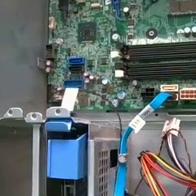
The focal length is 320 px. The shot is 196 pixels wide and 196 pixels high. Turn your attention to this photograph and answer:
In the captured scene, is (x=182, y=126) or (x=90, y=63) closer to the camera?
(x=182, y=126)

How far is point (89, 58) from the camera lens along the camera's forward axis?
0.372 meters

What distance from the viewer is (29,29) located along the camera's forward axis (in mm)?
357

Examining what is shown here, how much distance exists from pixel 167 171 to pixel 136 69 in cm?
12.0

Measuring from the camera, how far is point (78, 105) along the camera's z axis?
0.367m

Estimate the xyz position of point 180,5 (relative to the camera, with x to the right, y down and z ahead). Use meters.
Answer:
(0.087, -0.095, 0.347)

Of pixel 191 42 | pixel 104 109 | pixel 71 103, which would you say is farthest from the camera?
pixel 104 109

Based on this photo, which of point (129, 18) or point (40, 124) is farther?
point (129, 18)

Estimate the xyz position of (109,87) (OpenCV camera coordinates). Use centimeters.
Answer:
(1.3, -1.1, 36.0)

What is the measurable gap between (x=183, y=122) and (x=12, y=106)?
0.177 metres

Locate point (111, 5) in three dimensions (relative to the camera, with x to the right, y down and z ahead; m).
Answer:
(0.015, -0.102, 0.372)

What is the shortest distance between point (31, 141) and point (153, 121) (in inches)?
5.30

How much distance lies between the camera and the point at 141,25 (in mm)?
360

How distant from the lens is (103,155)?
247 millimetres

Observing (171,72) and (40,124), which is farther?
(171,72)

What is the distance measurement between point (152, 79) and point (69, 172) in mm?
169

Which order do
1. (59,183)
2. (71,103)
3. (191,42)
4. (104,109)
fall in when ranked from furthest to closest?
(104,109) → (191,42) → (71,103) → (59,183)

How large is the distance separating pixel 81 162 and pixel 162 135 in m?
0.145

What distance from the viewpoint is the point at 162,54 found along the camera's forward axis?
34.3cm

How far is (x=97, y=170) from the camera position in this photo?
0.756 feet

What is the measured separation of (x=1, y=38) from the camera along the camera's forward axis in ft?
1.010

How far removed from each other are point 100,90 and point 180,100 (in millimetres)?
89

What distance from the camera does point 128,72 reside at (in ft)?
1.148
